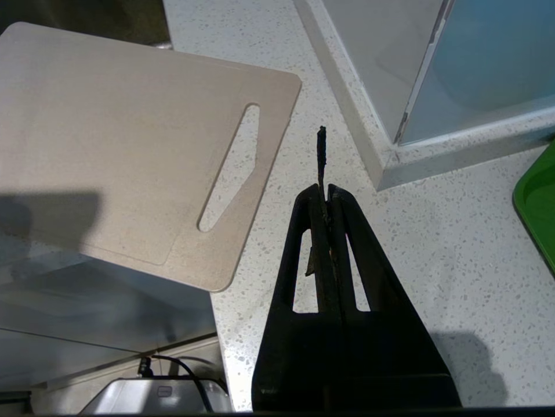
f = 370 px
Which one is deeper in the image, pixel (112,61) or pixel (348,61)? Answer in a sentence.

Of pixel (348,61) and pixel (112,61), the one sitting further away is pixel (112,61).

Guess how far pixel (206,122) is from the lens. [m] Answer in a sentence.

In this image, the depth of pixel (206,122) is roughly 0.385 metres.

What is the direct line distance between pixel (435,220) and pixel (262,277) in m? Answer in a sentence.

Pixel (262,277) lies at a distance from pixel (435,220) of about 0.159 metres.

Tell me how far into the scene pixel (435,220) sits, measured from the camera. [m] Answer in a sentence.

From the lens, pixel (435,220) is about 0.326 metres away.

